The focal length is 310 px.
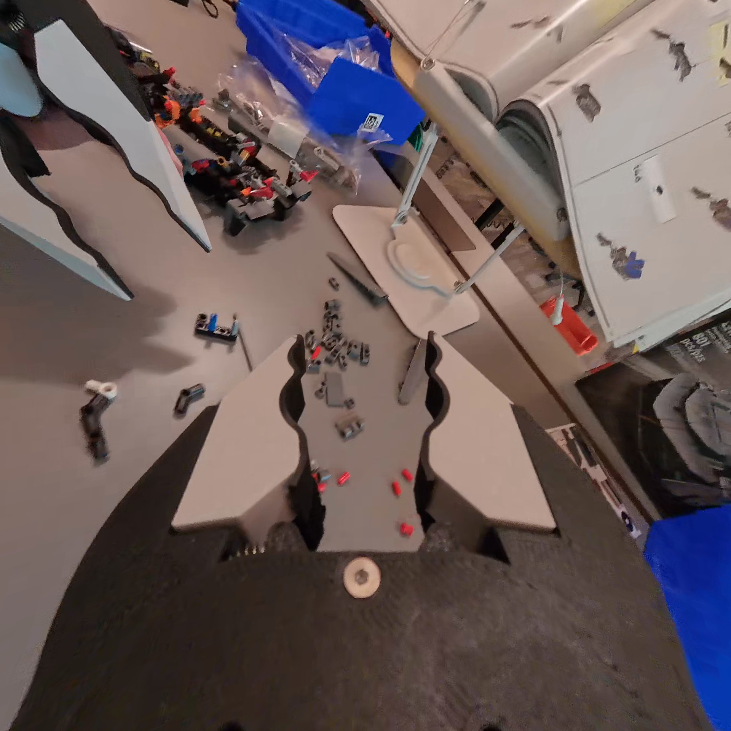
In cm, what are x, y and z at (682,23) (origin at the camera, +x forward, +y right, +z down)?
(24.3, 25.1, -27.1)

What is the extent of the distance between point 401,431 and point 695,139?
13.84 inches

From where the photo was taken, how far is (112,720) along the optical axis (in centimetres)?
3.6

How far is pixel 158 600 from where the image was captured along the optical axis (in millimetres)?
50

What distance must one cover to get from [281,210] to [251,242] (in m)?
0.048

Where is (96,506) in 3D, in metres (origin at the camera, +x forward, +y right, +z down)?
(0.168, -0.147, 0.078)

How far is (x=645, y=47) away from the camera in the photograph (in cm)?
23.9

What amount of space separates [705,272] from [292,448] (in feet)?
1.230

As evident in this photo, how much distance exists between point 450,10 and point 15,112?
0.373 m

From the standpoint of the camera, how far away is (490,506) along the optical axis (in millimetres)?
64

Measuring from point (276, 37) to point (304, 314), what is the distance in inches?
19.61

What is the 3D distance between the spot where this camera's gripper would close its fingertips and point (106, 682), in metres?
0.130

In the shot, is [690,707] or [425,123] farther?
[425,123]

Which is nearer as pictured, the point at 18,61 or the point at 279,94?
the point at 18,61

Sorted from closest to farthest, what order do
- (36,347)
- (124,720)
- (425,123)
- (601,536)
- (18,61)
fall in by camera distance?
(124,720)
(601,536)
(18,61)
(36,347)
(425,123)

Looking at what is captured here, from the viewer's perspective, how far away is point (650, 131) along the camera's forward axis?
0.249 meters

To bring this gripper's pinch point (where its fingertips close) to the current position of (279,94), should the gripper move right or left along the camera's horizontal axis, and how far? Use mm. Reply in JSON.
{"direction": "left", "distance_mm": 124}

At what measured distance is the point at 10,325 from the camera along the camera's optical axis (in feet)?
0.617

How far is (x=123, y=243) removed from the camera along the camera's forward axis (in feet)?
0.818

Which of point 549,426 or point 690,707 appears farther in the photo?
point 549,426

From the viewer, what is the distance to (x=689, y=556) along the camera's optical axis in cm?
33.3

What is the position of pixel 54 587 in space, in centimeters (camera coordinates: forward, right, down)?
(14.7, -14.9, 10.7)

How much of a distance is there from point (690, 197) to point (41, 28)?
43.3cm

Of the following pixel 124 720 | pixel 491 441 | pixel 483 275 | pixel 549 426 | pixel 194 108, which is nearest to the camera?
pixel 124 720

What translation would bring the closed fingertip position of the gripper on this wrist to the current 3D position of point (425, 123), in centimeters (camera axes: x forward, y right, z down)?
(57.1, 14.0, -55.7)

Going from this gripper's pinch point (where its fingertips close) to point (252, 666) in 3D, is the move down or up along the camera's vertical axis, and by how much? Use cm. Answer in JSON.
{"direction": "down", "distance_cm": 5.5}

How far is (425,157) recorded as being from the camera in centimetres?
36.8
